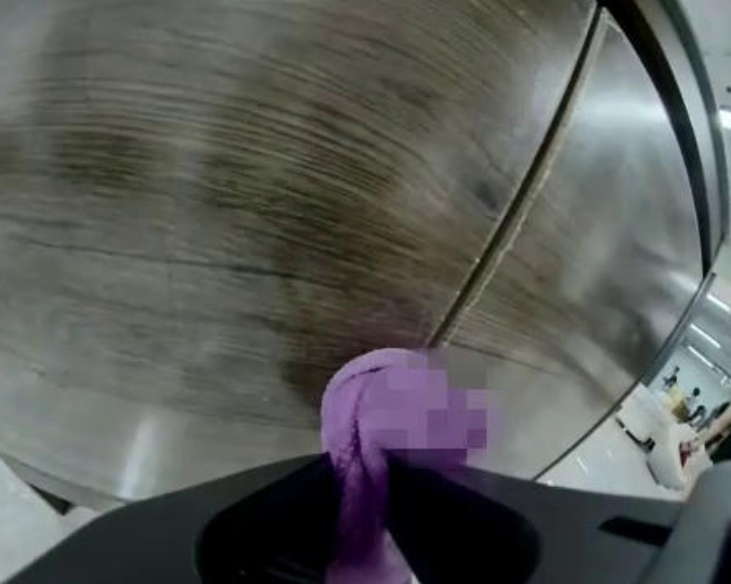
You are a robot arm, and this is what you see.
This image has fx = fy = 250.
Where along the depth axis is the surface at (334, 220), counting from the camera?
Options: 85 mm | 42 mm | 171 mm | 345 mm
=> 85 mm
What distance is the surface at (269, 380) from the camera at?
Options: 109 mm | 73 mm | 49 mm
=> 109 mm
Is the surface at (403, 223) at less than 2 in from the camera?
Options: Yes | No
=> No
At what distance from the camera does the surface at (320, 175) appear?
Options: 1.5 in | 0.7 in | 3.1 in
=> 3.1 in
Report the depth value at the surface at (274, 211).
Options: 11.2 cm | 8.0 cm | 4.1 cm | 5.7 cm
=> 8.0 cm
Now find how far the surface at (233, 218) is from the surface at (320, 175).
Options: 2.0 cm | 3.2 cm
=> 3.2 cm
